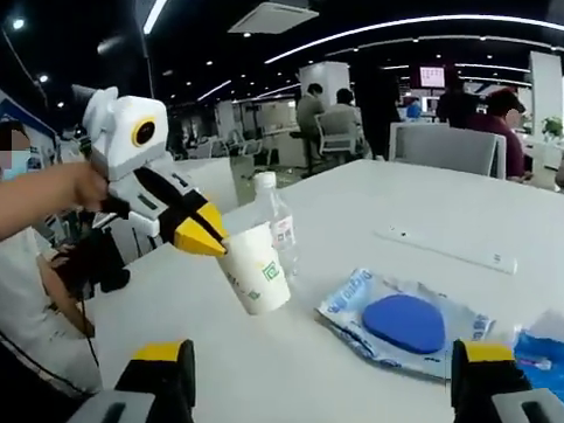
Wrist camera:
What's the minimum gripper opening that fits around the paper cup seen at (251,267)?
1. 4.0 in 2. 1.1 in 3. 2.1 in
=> 3. 2.1 in
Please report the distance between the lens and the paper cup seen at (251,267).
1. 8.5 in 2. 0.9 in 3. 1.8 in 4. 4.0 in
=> 1. 8.5 in
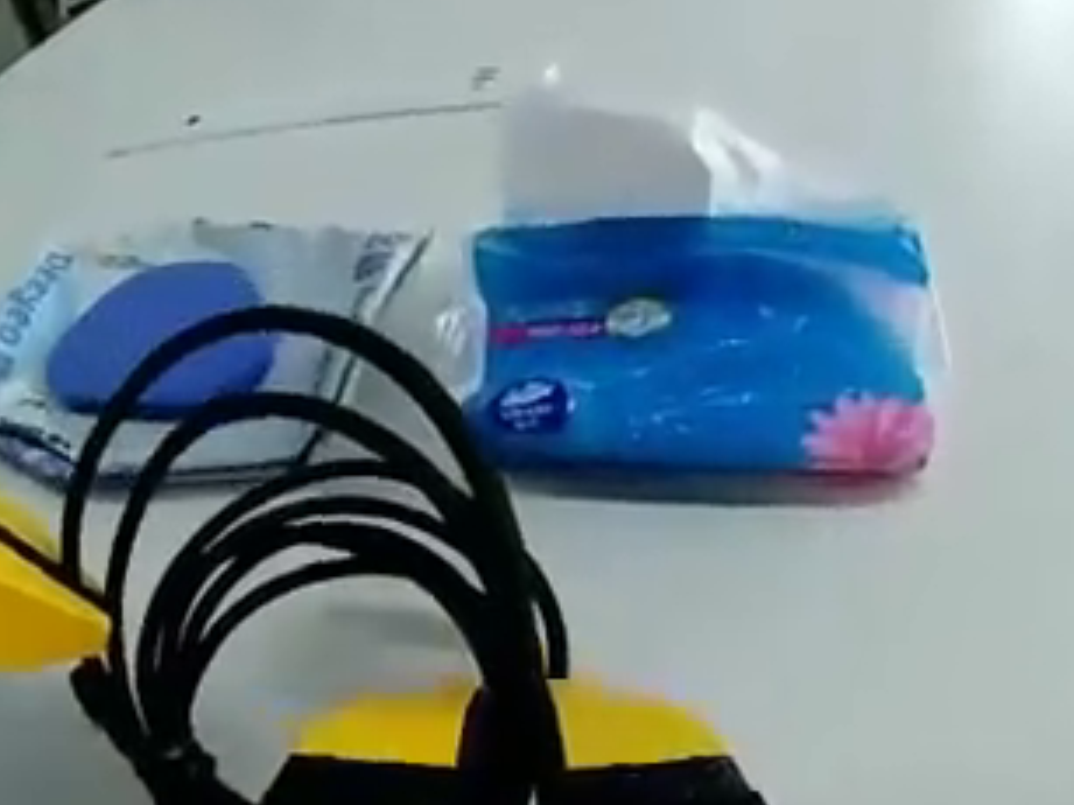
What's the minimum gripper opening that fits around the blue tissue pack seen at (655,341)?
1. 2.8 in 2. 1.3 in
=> 1. 2.8 in
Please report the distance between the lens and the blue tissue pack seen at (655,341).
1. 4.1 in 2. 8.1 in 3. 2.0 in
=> 2. 8.1 in
